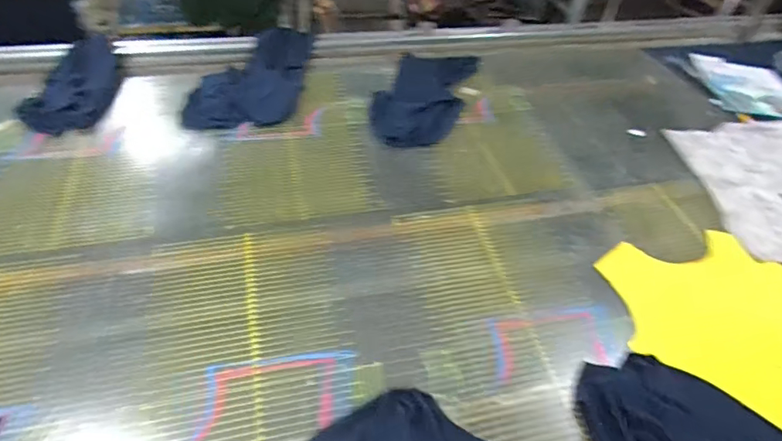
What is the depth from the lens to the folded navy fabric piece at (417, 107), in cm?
118.7
